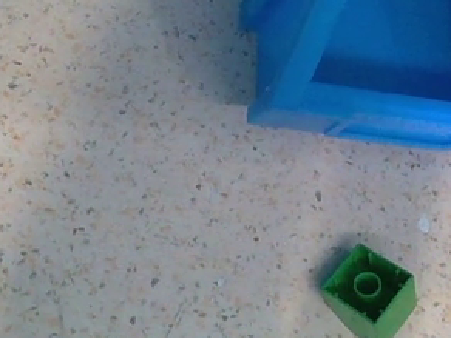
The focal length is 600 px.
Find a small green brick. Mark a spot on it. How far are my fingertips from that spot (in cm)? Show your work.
Where the fingertips would meet: pixel (230, 306), depth ~ 9.3 cm
Small green brick: pixel (371, 294), depth ~ 29.3 cm
Ahead = object depth - fingertip depth = 29.3 - 9.3 = 20.0 cm
Right of the fingertips ~ 7.2 cm
Down from the fingertips ~ 6.8 cm
Straight-line distance = sqrt(ahead**2 + right**2 + down**2) = sqrt(20.0**2 + 7.2**2 + 6.8**2) = 22.3 cm
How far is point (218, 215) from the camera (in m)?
0.294
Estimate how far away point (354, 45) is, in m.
0.345
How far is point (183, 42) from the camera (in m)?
0.317
